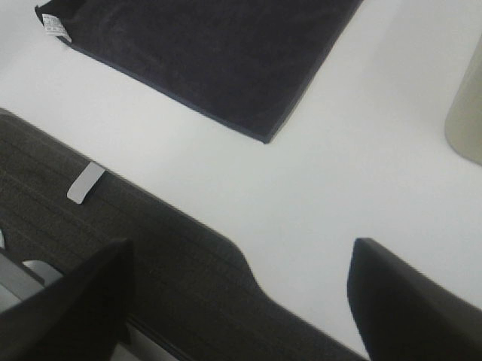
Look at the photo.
Input: In a straight line, how far is the towel @ x=204, y=53 from the fingertips (centimetres)?
Output: 35.3 cm
Input: Approach-axis distance from fingertips to the beige bin @ x=467, y=113, please. Use centimetres.
Output: 21.2 cm
Input: In this picture, the beige bin @ x=467, y=113 is left of the gripper or right?
Output: right
